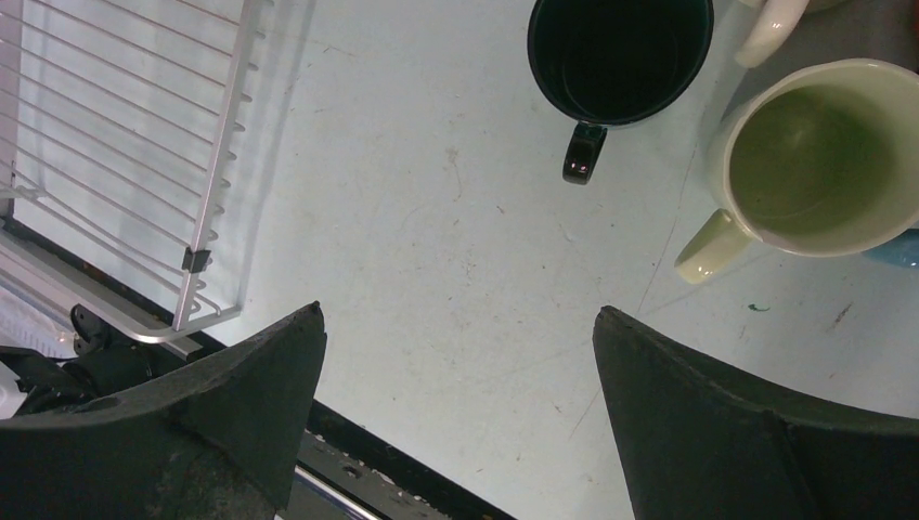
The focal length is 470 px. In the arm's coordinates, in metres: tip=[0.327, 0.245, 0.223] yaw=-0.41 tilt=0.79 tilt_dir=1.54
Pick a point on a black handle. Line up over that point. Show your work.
Black handle: pixel (589, 138)
Spot straight below the gripper: (560, 236)
Gap right in the picture ≈ 0.024 m
Gap up in the picture ≈ 0.064 m
Picture right, in the arm's axes = (cos(yaw), sin(yaw)) = (cos(-0.41), sin(-0.41)) = (0.917, -0.399)
Picture up, in the arm's axes = (-sin(yaw), cos(yaw)) = (0.399, 0.917)
Move = gap right · picture right + gap up · picture up = 0.024 · (0.917, -0.399) + 0.064 · (0.399, 0.917) = (0.048, 0.049) m
Goal = tip + move = (0.327, 0.245) + (0.048, 0.049) = (0.375, 0.294) m
Distance to move = √(0.048² + 0.049²) = 0.069 m
Lined up before moving (within 0.02 m)? 0.069 ≥ 0.02, so no
